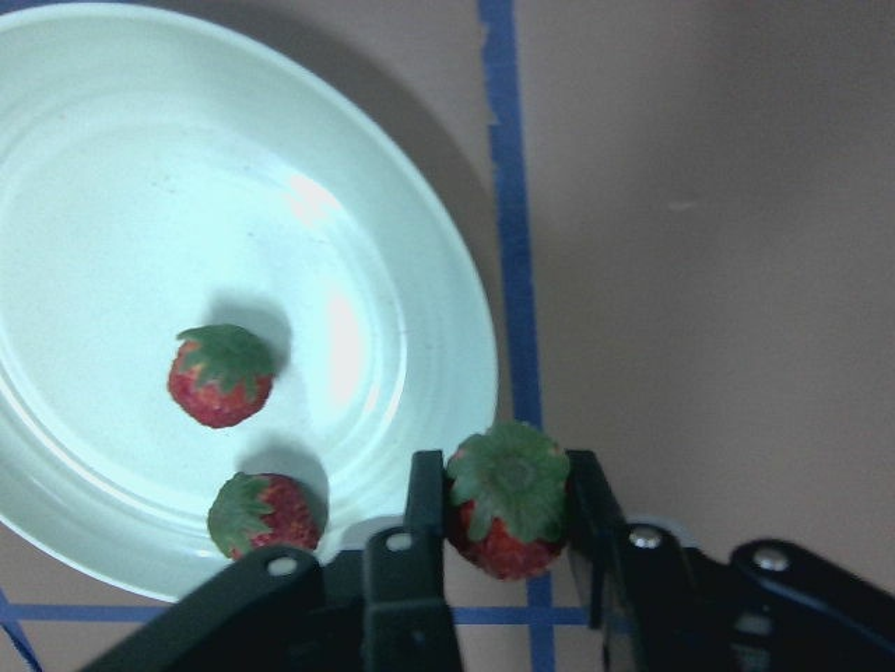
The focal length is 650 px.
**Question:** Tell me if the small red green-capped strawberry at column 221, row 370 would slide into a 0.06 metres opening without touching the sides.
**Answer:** yes

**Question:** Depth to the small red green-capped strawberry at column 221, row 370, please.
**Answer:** 0.192 metres

